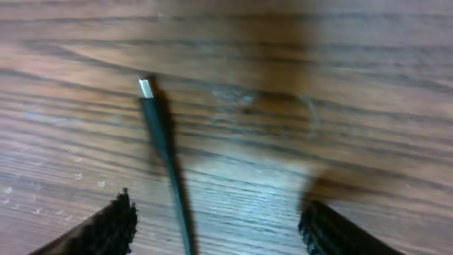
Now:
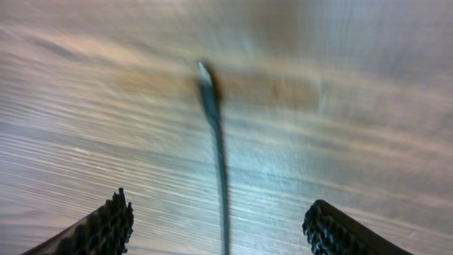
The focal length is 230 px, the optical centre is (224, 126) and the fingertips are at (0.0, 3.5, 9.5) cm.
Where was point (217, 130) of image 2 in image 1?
[173, 166]
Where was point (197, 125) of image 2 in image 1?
[149, 159]
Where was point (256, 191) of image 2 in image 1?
[233, 242]
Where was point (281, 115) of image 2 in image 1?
[258, 145]
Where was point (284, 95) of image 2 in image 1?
[260, 118]
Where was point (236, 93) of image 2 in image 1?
[195, 117]
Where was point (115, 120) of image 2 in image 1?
[47, 154]
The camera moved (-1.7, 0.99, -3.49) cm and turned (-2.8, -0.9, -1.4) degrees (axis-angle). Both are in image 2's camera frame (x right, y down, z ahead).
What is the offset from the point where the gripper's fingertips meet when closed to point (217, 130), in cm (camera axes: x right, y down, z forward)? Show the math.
In image 1: (173, 166)
Lens distortion: small
Without the rotation = (173, 166) rotated by (2.8, 0.9, 1.4) degrees = (176, 153)
Disparity in x = 176 - 217 = -41 px
Pixels from centre = 176 - 224 = -48 px
Depth = (focal length × move right - pixels from centre × move ahead) / disparity = (230 × (-1.7) - (-48) × (-3.49)) / (-41) = (-391 - 167.52) / (-41) = -558.52 / (-41) = 13.6 cm
Right of the camera = (x - centre x) × depth / focal length = (217 - 224) × 13.6 / 230 = -0.4 cm
Down from the camera = (y - centre y) × depth / focal length = (130 - 126) × 13.6 / 230 = 0.2 cm
Offset = (right, down, depth) - fingertips = (-0.4, 0.2, 13.6) - (0.0, 3.5, 9.5) = (-0.4, -3.3, 4.1) cm
Is that point where the fingertips would close? no
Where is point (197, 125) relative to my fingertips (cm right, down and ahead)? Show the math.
In image 1: (149, 159)
Lens distortion: small
Without the rotation = (149, 159) rotated by (2.8, 0.9, 1.4) degrees = (153, 146)
Disparity in x = 153 - 197 = -44 px
Pixels from centre = 153 - 224 = -71 px
Depth = (focal length × move right - pixels from centre × move ahead) / disparity = (230 × (-1.7) - (-71) × (-3.49)) / (-44) = (-391 - 247.79) / (-44) = -638.79 / (-44) = 14.5 cm
Right of the camera = (x - centre x) × depth / focal length = (197 - 224) × 14.5 / 230 = -1.7 cm
Down from the camera = (y - centre y) × depth / focal length = (125 - 126) × 14.5 / 230 = -0.1 cm
Offset = (right, down, depth) - fingertips = (-1.7, -0.1, 14.5) - (0.0, 3.5, 9.5) = (-1.7, -3.6, 5.0) cm
Is that point where the fingertips would close? no
